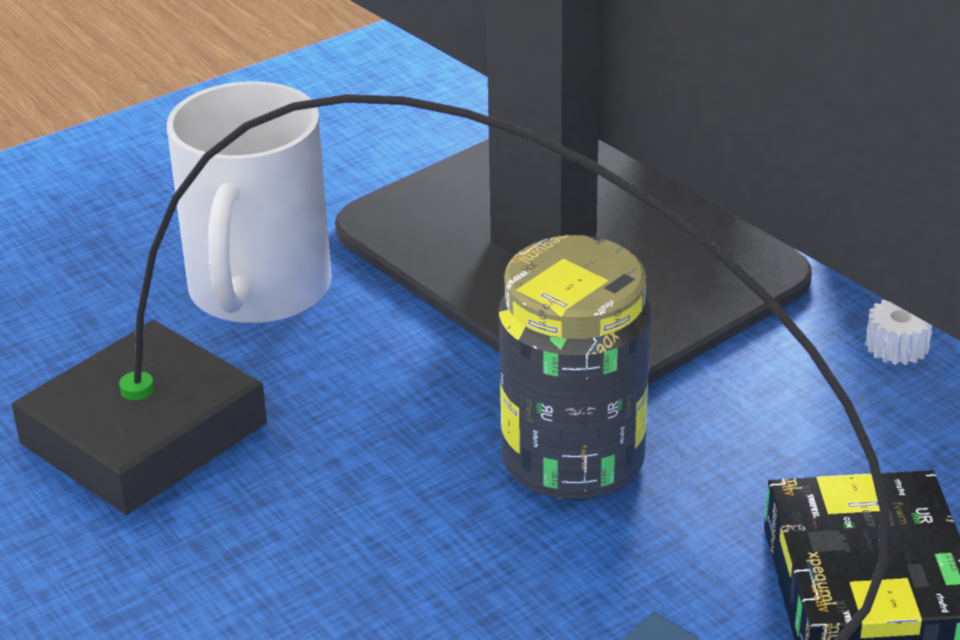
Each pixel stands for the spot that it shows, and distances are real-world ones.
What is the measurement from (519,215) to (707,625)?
272 mm

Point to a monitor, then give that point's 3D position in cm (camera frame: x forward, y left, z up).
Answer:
(708,115), at (90.6, -10.5, 9.4)

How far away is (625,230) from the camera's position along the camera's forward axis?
3.439ft

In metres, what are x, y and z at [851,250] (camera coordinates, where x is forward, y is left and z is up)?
(0.868, -0.164, 0.031)

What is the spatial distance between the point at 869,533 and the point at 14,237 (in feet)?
1.654

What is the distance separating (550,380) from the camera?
844 millimetres

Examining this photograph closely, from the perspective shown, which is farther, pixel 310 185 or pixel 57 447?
pixel 310 185

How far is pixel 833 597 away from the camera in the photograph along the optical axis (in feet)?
2.604

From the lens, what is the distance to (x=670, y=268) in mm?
1019

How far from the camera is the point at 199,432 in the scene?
90.0 centimetres

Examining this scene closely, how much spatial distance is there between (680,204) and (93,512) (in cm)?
36.7

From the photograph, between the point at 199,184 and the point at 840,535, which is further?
the point at 199,184

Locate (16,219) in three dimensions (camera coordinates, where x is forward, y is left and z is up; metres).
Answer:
(1.087, 0.256, 0.056)

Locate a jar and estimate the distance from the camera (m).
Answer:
[574, 367], 0.837 m

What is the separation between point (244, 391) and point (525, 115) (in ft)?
0.647

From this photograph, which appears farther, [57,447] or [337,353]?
[337,353]

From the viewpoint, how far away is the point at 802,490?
0.847 m

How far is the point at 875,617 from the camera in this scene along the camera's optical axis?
78.4 cm

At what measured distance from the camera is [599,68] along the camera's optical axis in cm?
95.2
